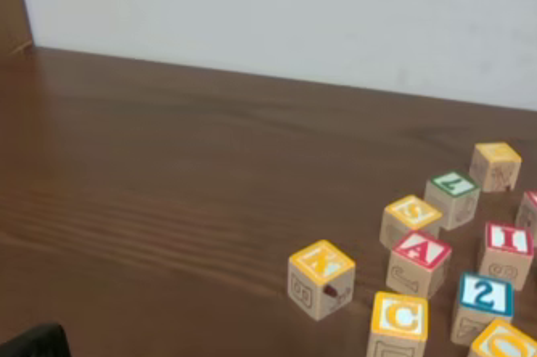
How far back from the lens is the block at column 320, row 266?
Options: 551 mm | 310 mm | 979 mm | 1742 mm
310 mm
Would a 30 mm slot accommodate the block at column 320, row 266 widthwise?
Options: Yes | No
No
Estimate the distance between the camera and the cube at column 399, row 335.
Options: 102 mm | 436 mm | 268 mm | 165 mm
268 mm
